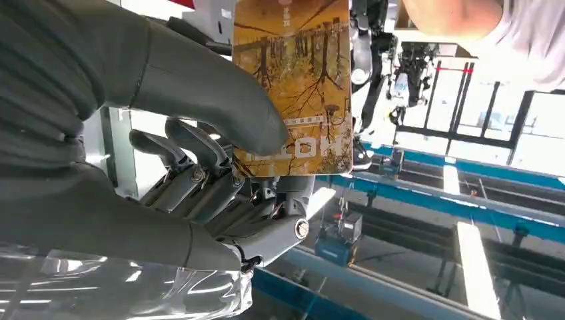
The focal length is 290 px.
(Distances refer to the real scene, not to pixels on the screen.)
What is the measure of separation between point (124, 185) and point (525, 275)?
14.490 feet

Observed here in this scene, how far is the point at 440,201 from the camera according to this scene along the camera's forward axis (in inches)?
153.48

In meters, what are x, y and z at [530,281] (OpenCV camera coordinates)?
(2.386, 1.152, 2.757)

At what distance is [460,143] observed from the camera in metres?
6.935

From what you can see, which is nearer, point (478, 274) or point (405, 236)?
point (478, 274)

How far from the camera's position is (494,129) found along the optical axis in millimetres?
6531

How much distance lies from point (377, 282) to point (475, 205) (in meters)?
2.335

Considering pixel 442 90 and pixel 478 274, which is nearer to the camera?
pixel 478 274

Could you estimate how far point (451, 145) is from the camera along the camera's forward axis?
23.053ft

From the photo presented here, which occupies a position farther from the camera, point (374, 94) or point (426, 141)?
point (426, 141)

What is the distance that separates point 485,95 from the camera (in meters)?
6.436

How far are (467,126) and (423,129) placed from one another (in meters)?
0.947

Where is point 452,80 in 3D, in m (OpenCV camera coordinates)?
(3.918, -1.893, 6.599)

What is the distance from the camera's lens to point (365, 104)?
1.727 m

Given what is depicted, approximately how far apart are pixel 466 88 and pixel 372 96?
6.221 meters

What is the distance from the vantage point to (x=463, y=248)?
2.764m

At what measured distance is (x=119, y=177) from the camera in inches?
138.24
